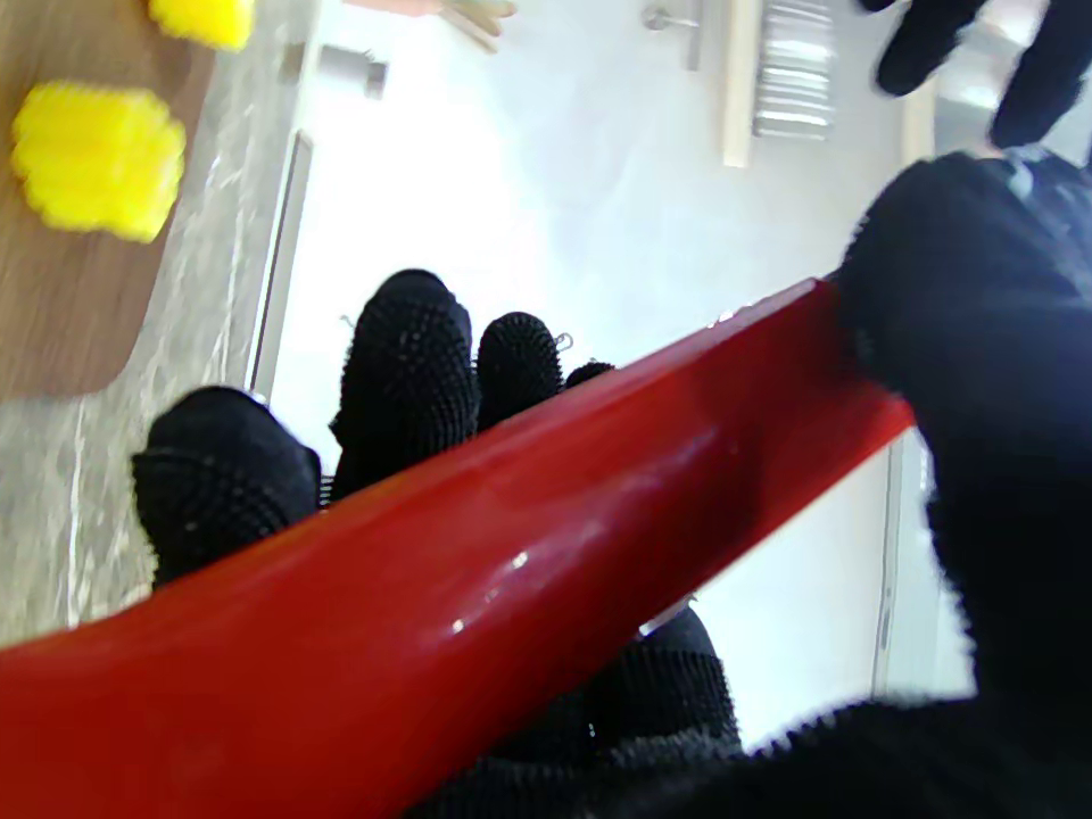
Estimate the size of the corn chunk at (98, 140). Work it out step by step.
Physical size ≈ 4.7 cm
Endpoints: (84, 232), (106, 89)
Apparent size = √((106 - 84)² + (232 - 89)²) = 145 px
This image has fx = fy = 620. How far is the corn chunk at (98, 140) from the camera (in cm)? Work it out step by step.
Distance = focal length × physical size / apparent size = 620 × 4.7 / 145 = 20.1 cm
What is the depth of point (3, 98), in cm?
18.3
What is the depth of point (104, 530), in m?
0.30
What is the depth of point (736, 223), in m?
0.69
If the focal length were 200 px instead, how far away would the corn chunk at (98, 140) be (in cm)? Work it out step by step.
Distance = focal length × physical size / apparent size = 200 × 4.7 / 145 = 6.5 cm
